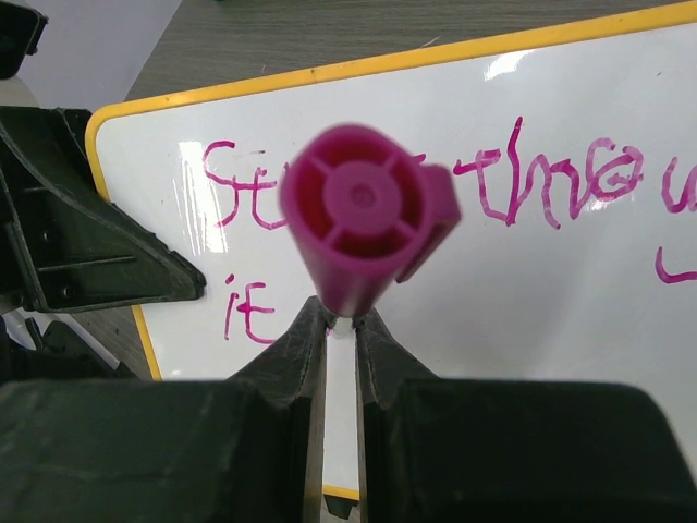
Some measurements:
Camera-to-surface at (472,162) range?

15.5 cm.

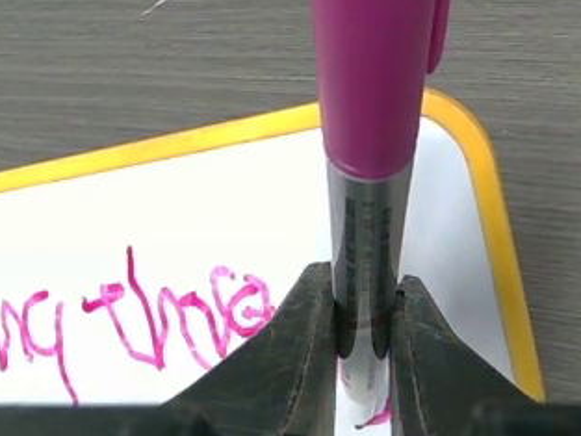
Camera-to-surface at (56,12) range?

45.1 cm.

